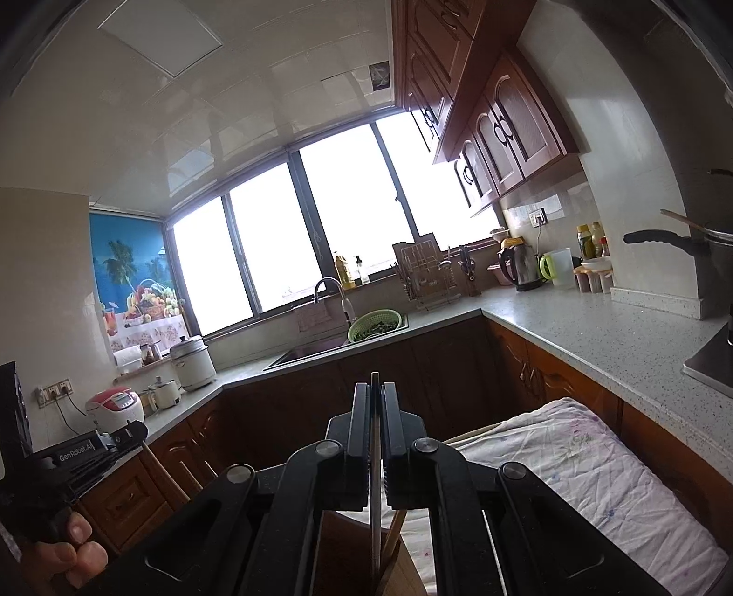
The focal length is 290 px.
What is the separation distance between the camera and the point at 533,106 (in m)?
0.633

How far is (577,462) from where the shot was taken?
26.8 cm

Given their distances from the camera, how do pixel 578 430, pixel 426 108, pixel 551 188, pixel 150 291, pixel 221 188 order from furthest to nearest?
pixel 221 188, pixel 150 291, pixel 426 108, pixel 551 188, pixel 578 430

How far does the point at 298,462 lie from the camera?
0.220 feet

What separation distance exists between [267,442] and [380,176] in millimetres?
1920

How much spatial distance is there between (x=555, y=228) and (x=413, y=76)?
44.90 inches

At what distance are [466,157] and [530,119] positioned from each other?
2.438 ft

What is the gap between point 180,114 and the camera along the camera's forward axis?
42.74 inches

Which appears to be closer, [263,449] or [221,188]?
[263,449]

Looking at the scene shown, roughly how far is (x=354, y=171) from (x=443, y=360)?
1.508m

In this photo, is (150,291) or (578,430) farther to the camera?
(150,291)

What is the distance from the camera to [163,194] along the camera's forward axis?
5.956ft

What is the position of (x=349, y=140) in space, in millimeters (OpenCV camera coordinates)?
(-133, -1224, 1992)

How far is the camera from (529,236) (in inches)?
61.34

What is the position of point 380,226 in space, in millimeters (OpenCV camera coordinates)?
(95, -508, 2010)

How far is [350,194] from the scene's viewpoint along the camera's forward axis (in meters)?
2.026

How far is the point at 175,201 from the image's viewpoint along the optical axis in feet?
6.651
